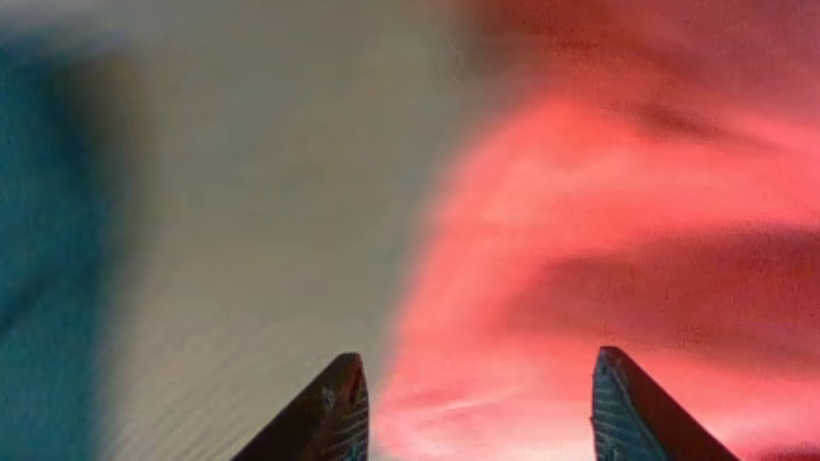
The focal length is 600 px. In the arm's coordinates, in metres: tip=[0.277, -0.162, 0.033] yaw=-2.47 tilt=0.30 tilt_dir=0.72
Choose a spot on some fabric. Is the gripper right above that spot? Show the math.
Fabric: at (759, 197)
Where the gripper would land: (540, 241)
Error right in the image ≈ 0.043 m
Error up in the image ≈ 0.018 m
Image right, in the arm's axes = (cos(yaw), sin(yaw)) = (cos(-2.47), sin(-2.47)) = (-0.783, -0.622)
Image up, in the arm's axes = (-sin(yaw), cos(yaw)) = (0.622, -0.783)
Move = error right × image right + error up × image up = 0.043 × (-0.783, -0.622) + 0.018 × (0.622, -0.783) = (-0.022, -0.041) m
New position = tip + move = (0.277, -0.162) + (-0.022, -0.041) = (0.255, -0.203) m
Distance to move = √((-0.022)² + (-0.041)²) = 0.047 m
Lined up (within 0.02 m)? 0.047 ≥ 0.02, so no
